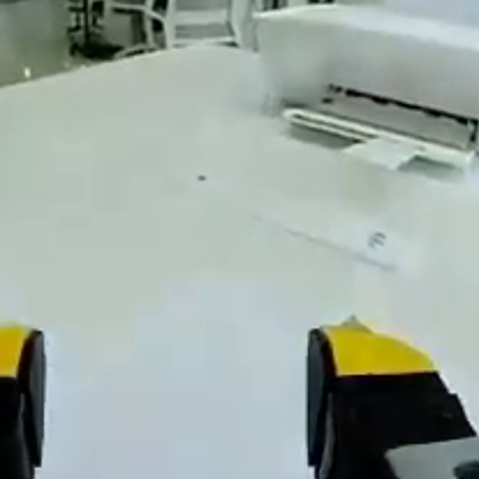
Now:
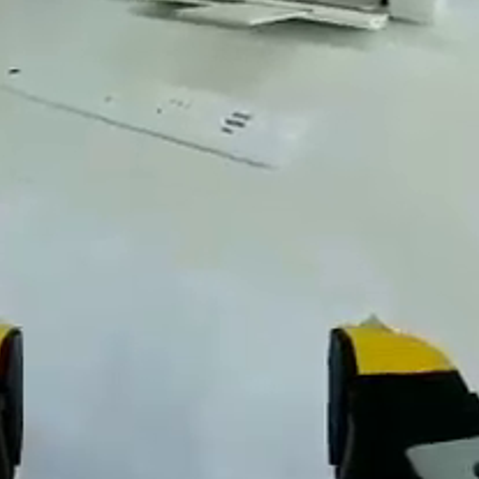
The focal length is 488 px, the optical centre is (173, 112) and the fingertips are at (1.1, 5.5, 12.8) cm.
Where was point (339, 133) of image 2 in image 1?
[441, 252]
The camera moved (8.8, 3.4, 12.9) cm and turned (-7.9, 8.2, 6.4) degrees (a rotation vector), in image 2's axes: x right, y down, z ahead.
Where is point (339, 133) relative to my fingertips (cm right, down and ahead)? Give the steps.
Match in image 1: (441, 252)
Lens distortion: too large to triangulate
Depth by eye: about 28.4 cm
Right of the camera: about 10.0 cm
Down from the camera: about 1.2 cm
From the fingertips = (right, down, depth) - fingertips = (10.0, 1.2, 28.4) - (1.1, 5.5, 12.8) = (8.9, -4.3, 15.6) cm
Between the fingers? no
